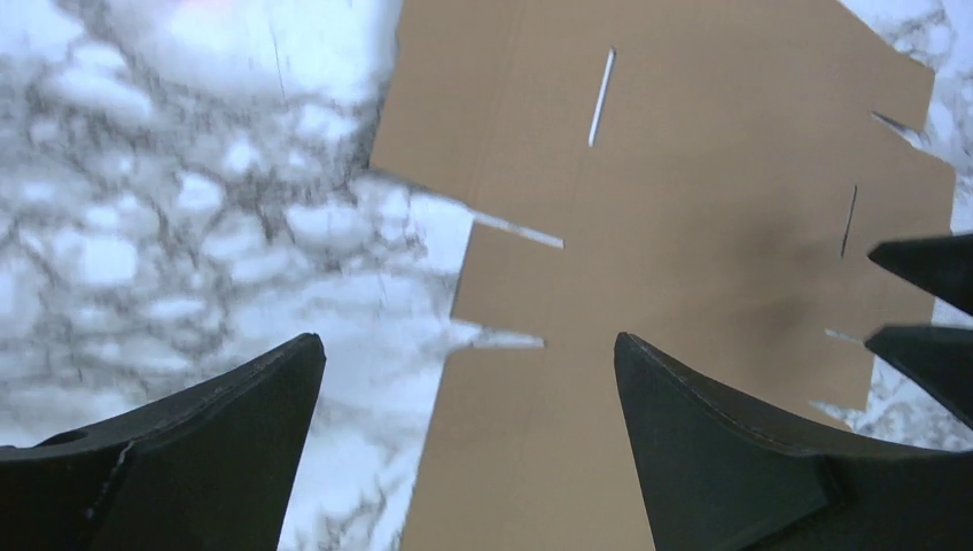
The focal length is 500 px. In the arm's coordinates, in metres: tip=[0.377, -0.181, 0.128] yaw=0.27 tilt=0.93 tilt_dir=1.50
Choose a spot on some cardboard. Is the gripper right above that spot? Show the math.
Cardboard: pixel (694, 207)
Where the gripper would land: (383, 316)
Error right in the image ≈ 0.207 m
Error up in the image ≈ 0.065 m
Image right, in the arm's axes = (cos(yaw), sin(yaw)) = (cos(0.27), sin(0.27)) = (0.964, 0.267)
Image up, in the arm's axes = (-sin(yaw), cos(yaw)) = (-0.267, 0.964)
Move = error right · image right + error up · image up = 0.207 · (0.964, 0.267) + 0.065 · (-0.267, 0.964) = (0.182, 0.118) m
Target = tip + move = (0.377, -0.181) + (0.182, 0.118) = (0.559, -0.063) m
Length of the move = √(0.182² + 0.118²) = 0.217 m
Lined up (within 0.02 m)? 0.217 ≥ 0.02, so no
